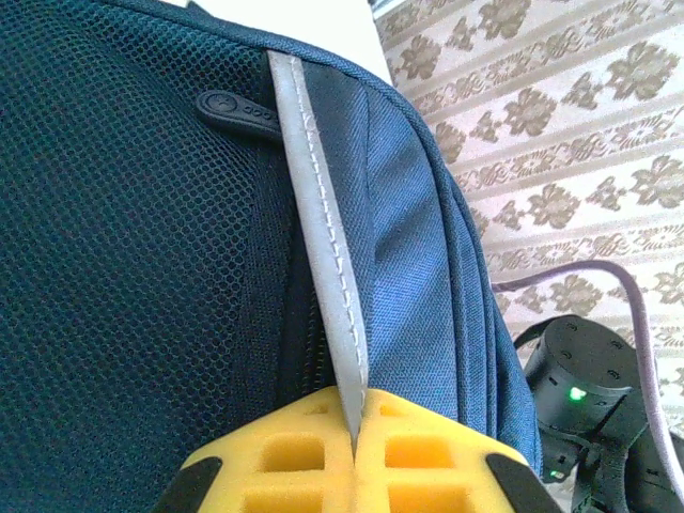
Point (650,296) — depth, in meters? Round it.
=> About 0.57 meters
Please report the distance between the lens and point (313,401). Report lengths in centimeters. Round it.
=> About 8 centimeters
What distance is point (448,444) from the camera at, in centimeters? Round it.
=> About 7 centimeters
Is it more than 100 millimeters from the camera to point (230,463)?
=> No
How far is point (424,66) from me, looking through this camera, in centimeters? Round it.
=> About 67 centimeters
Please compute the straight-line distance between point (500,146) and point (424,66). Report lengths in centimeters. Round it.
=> About 18 centimeters
